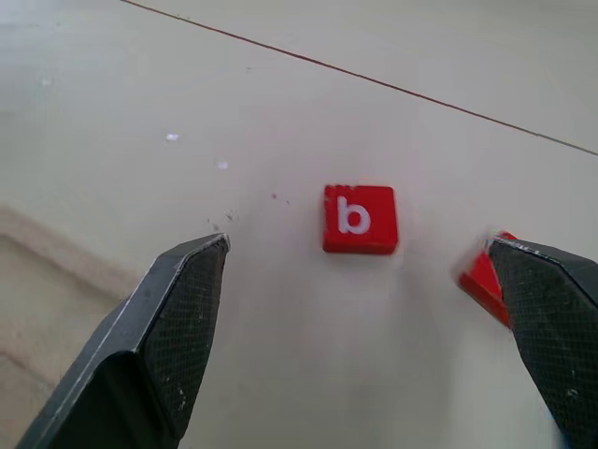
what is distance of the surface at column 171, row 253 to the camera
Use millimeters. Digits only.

77

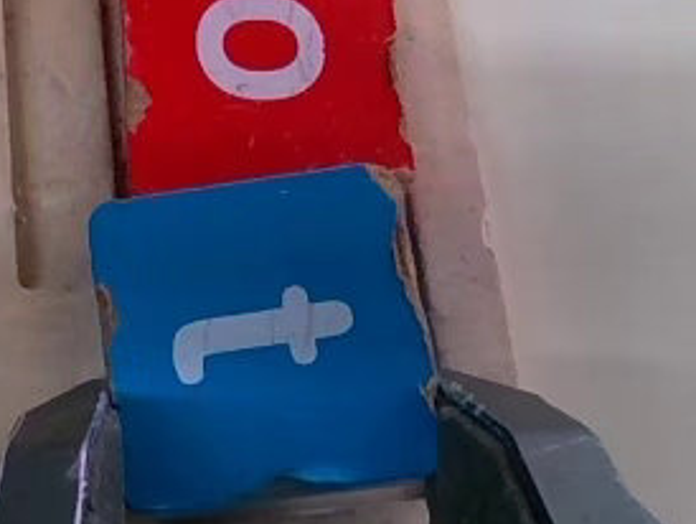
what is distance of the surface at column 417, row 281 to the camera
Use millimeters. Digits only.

113

